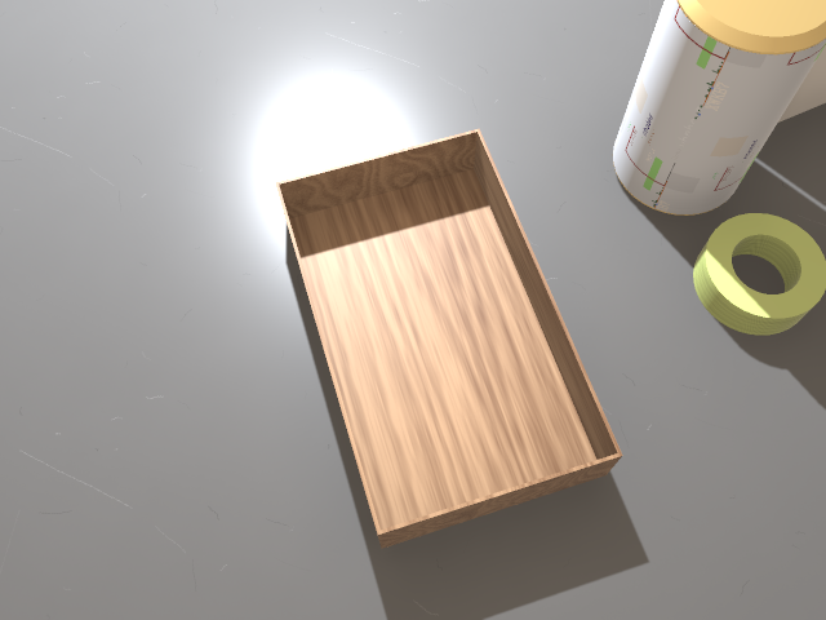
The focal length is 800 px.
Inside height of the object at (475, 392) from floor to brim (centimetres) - 3.1 cm
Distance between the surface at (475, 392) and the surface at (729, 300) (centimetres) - 12.4 cm
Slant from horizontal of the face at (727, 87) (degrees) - 90°
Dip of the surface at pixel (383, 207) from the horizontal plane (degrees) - 0°
